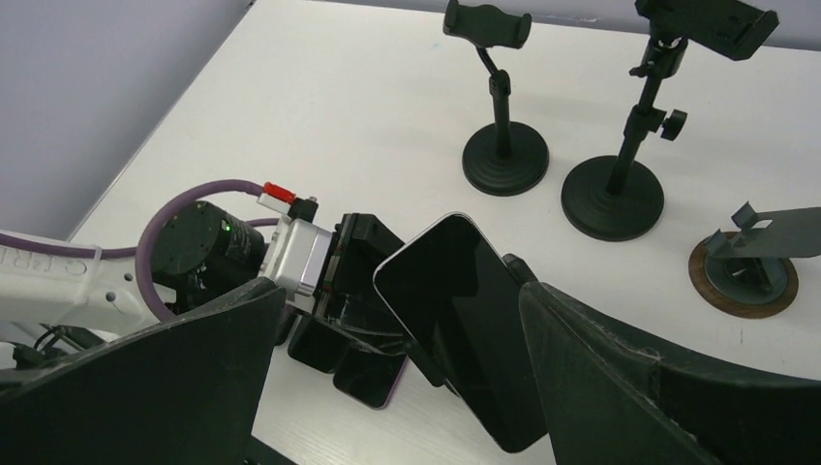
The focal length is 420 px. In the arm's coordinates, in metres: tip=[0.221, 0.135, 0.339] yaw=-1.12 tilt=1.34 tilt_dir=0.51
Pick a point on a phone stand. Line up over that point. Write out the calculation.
Phone stand: at (743, 270)
Where the gripper would land: (481, 385)
Gap right in the image ≈ 0.274 m
Gap up in the image ≈ 0.103 m
Image right, in the arm's axes = (cos(yaw), sin(yaw)) = (cos(-1.12), sin(-1.12)) = (0.436, -0.900)
Image up, in the arm's axes = (-sin(yaw), cos(yaw)) = (0.900, 0.436)
Move = gap right · image right + gap up · image up = 0.274 · (0.436, -0.900) + 0.103 · (0.900, 0.436) = (0.212, -0.202) m
Target = tip + move = (0.221, 0.135) + (0.212, -0.202) = (0.433, -0.067) m
Length of the move = √(0.212² + (-0.202)²) = 0.293 m
Lined up before the move (within 0.02 m)? 0.293 ≥ 0.02, so no
